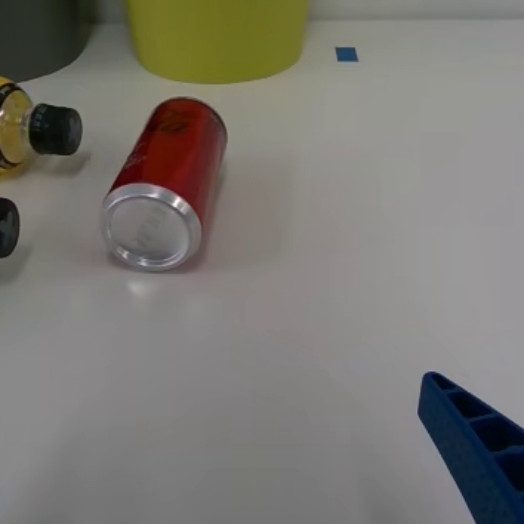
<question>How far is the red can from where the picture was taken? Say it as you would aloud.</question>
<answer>Twenty-eight centimetres.</answer>
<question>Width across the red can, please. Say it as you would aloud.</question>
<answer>Five centimetres.</answer>
